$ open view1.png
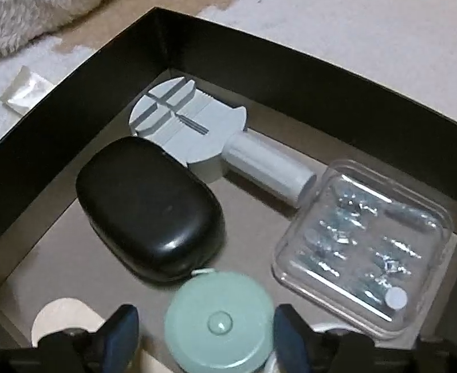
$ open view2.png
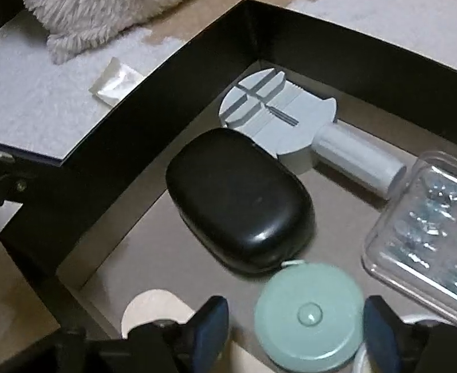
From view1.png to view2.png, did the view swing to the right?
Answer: No
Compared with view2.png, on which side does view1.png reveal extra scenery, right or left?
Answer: Right
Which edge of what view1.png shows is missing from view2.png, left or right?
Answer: Right
